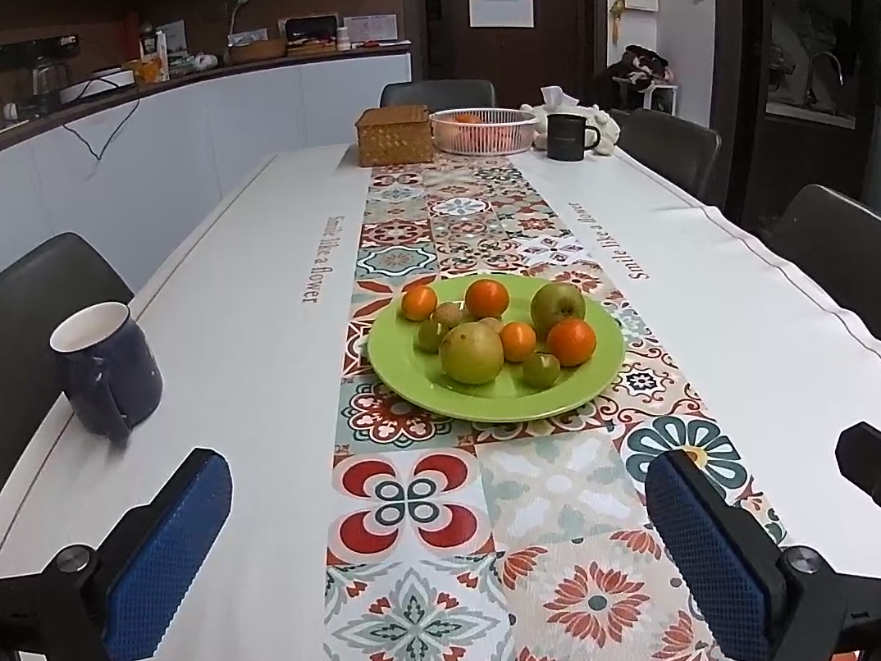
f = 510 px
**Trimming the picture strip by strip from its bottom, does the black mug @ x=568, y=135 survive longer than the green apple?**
yes

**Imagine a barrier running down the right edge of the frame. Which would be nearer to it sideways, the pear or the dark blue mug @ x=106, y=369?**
the pear

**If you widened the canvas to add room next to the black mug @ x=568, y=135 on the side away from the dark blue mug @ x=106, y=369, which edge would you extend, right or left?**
right

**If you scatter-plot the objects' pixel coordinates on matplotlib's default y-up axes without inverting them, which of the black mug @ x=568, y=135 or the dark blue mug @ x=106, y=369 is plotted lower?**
the black mug

